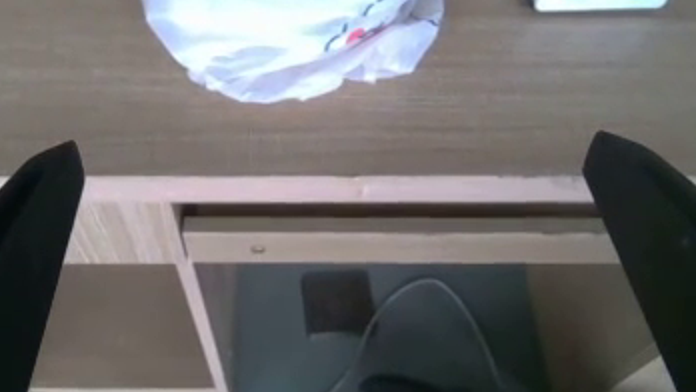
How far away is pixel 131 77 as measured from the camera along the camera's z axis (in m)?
0.428

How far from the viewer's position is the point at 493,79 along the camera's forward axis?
45.7 centimetres

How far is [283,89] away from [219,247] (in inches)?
6.29

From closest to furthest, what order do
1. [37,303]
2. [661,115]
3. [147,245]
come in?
[37,303] → [661,115] → [147,245]

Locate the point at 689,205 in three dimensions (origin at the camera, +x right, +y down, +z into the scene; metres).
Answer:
(0.051, 0.001, 0.107)

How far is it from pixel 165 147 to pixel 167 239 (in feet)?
0.357

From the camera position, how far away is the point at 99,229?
1.530 ft

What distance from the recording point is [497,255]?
0.547m

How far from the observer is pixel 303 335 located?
3.553 ft

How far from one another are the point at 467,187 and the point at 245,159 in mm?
137

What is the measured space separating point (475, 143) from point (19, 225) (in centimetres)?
35.4

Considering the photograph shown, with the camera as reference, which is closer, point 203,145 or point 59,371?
point 203,145

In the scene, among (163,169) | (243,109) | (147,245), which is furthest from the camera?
(147,245)

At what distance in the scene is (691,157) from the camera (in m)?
0.438

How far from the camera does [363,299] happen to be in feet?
3.675

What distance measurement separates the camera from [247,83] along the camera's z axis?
40.0 centimetres

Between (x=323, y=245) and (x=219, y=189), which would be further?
(x=323, y=245)

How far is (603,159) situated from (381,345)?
3.244ft

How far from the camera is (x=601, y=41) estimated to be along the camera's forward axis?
0.487 meters

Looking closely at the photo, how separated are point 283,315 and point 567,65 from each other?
73.8 centimetres

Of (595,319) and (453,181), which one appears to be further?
(595,319)

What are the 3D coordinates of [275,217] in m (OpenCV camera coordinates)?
(-0.054, 0.017, 0.492)

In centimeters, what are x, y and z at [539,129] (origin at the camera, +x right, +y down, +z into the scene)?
(12.0, -4.2, 43.7)
